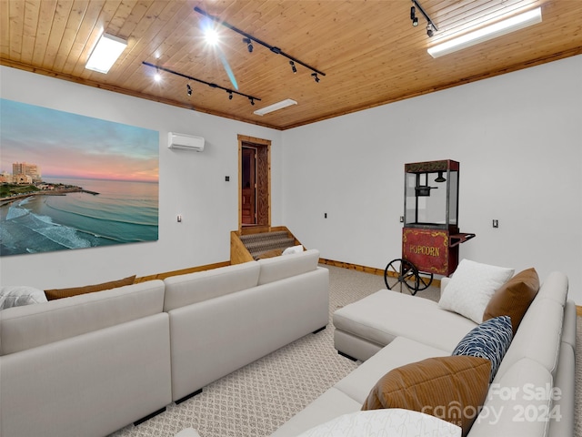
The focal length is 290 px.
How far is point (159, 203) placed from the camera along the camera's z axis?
503cm

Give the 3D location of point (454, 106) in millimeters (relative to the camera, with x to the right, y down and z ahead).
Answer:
(2474, -1688, 4367)

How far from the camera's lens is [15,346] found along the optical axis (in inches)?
53.6

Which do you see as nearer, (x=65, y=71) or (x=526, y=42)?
(x=526, y=42)

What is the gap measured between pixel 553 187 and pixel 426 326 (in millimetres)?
2971

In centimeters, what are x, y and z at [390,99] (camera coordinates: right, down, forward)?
(175, -208, 506)

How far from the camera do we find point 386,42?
3.22 metres

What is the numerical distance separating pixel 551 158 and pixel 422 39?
87.3 inches

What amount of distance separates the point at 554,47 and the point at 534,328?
3877 millimetres

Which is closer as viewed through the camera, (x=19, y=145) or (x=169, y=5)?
(x=169, y=5)

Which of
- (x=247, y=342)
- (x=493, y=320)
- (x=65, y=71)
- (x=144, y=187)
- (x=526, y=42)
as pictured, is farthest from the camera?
(x=144, y=187)

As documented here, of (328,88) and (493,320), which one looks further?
(328,88)

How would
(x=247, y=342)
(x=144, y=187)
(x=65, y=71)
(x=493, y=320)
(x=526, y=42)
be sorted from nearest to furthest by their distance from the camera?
(x=493, y=320) < (x=247, y=342) < (x=526, y=42) < (x=65, y=71) < (x=144, y=187)

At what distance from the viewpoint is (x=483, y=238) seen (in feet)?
13.5

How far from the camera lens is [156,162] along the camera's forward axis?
4980 millimetres

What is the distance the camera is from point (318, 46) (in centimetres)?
332

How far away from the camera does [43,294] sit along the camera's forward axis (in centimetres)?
174

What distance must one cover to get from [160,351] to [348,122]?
5.17 meters

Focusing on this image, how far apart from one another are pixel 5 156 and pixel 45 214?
0.83 meters

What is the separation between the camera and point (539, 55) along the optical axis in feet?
11.6

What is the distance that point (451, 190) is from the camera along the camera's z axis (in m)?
4.08

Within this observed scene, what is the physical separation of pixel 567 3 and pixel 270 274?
11.8ft

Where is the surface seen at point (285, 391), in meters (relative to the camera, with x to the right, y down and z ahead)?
(-0.04, 1.25, 2.10)
